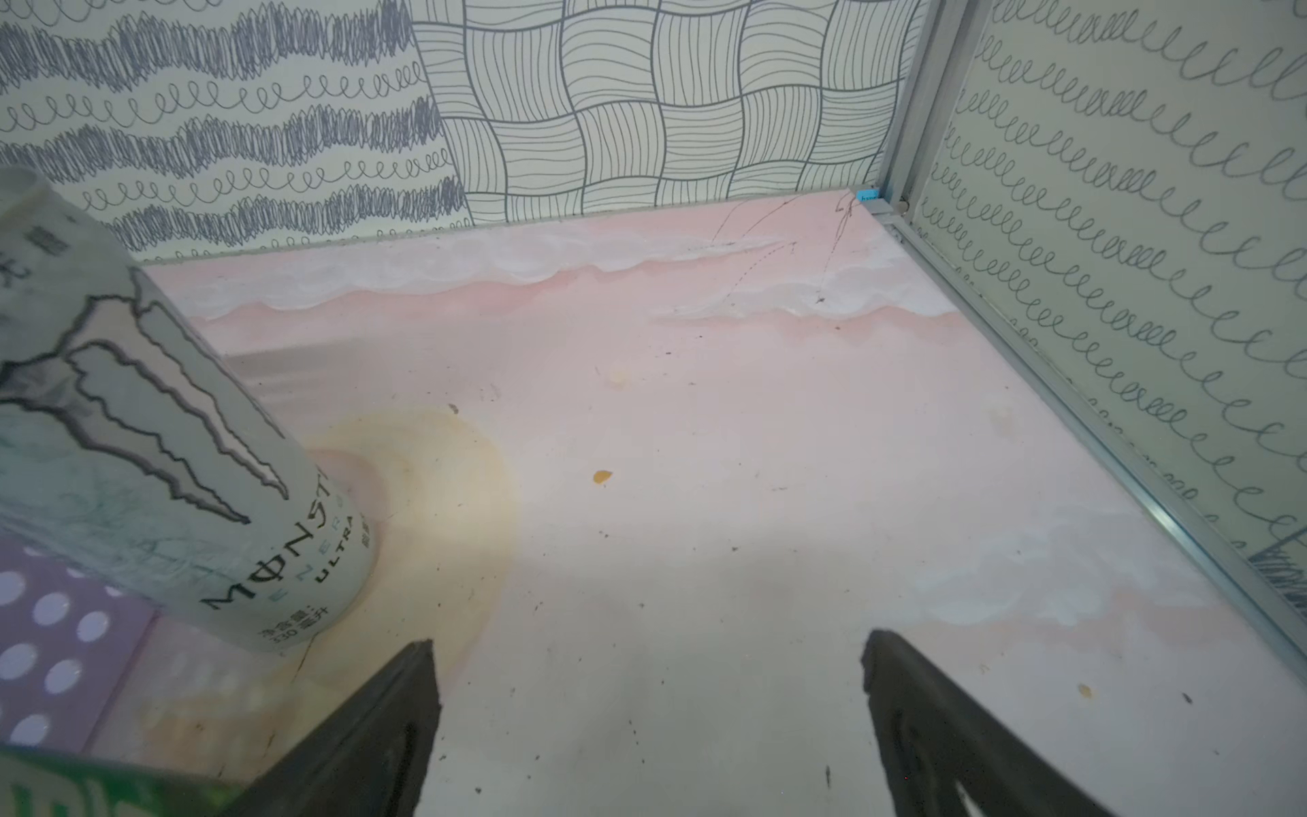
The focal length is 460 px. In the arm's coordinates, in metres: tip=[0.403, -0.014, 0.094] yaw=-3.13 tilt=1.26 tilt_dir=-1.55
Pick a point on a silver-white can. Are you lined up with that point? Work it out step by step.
Silver-white can: pixel (156, 481)
Going straight down, the gripper lands at: (656, 749)
Error right in the picture ≈ -0.123 m
Error up in the picture ≈ 0.033 m
Picture right, in the arm's axes = (cos(yaw), sin(yaw)) = (cos(-3.13), sin(-3.13)) = (-1.000, -0.012)
Picture up, in the arm's axes = (-sin(yaw), cos(yaw)) = (0.012, -1.000)
Move = error right · picture right + error up · picture up = -0.123 · (-1.000, -0.012) + 0.033 · (0.012, -1.000) = (0.123, -0.032) m
Target = tip + move = (0.403, -0.014) + (0.123, -0.032) = (0.526, -0.046) m
Distance to move = √(0.123² + (-0.032)²) = 0.127 m
Lined up (within 0.02 m)? 0.127 ≥ 0.02, so no
